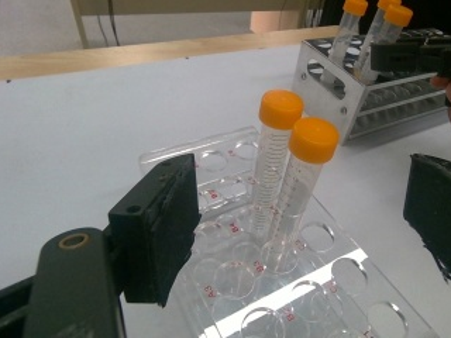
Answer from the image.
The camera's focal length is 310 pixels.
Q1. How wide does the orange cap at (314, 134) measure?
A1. About 1.9 cm.

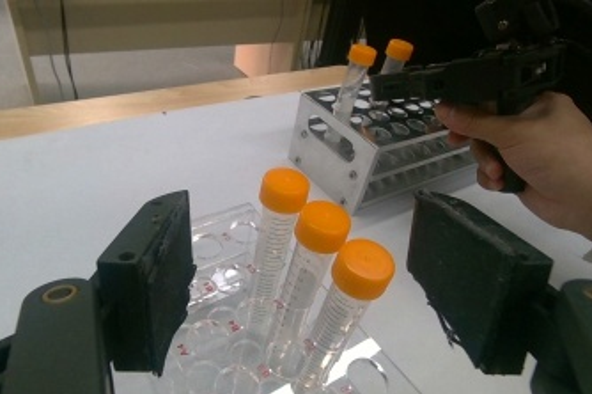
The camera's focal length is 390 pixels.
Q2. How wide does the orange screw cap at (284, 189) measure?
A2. About 2.1 cm.

